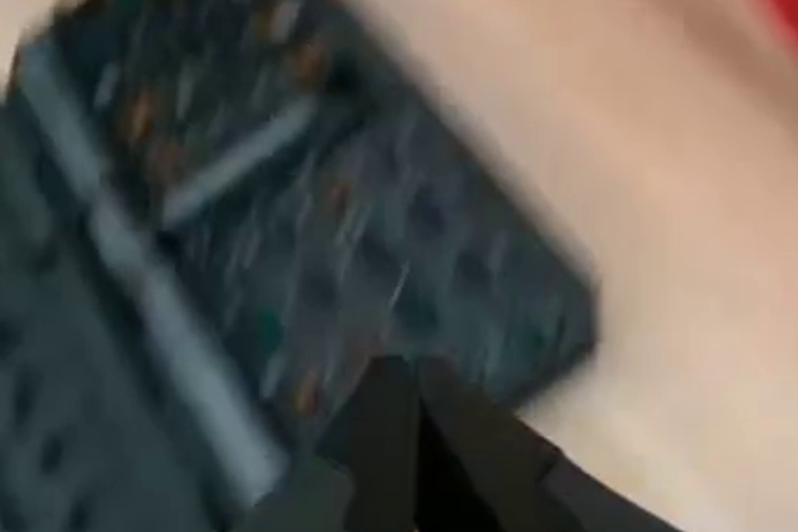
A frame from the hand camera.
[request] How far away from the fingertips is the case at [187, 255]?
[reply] 100 mm
